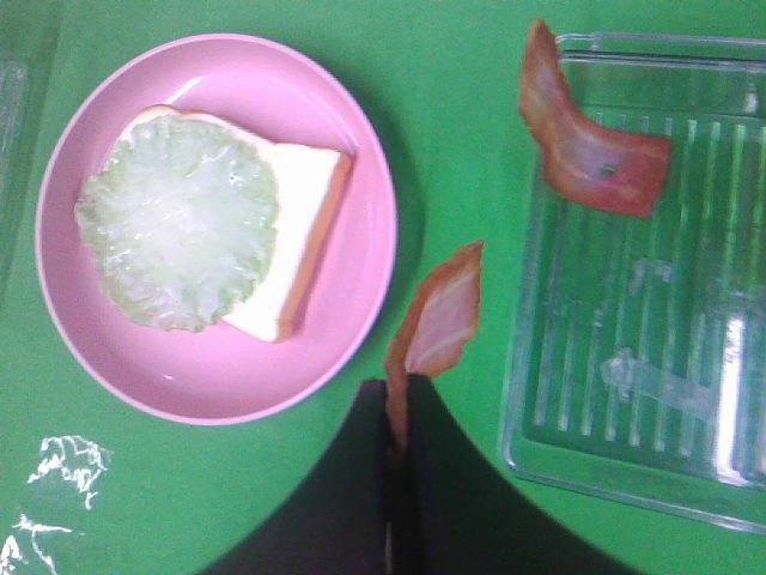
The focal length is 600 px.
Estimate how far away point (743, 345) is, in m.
0.28
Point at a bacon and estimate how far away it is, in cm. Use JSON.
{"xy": [605, 168], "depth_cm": 29.7}
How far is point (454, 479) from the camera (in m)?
0.08
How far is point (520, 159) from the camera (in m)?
0.32
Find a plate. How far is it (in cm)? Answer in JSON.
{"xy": [217, 376], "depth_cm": 33.1}
